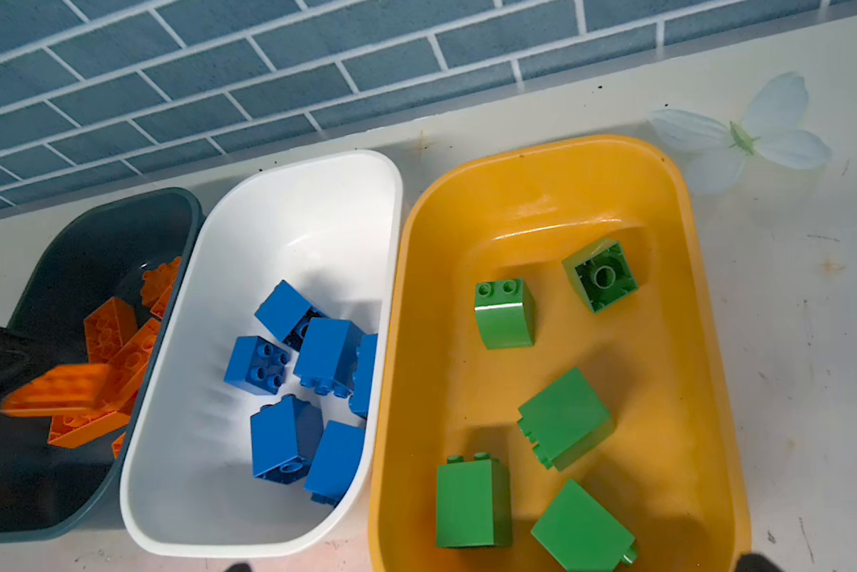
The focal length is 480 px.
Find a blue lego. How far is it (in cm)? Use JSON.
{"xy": [333, 471], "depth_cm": 27.9}
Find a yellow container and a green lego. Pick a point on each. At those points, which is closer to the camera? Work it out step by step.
Yellow container: at (512, 210), depth ≈ 33.2 cm
Green lego: at (579, 533), depth ≈ 22.9 cm
Comparison: 22.9 < 33.2
Closer: green lego
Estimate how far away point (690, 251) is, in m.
0.238
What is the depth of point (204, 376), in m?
0.336
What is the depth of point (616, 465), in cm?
26.7
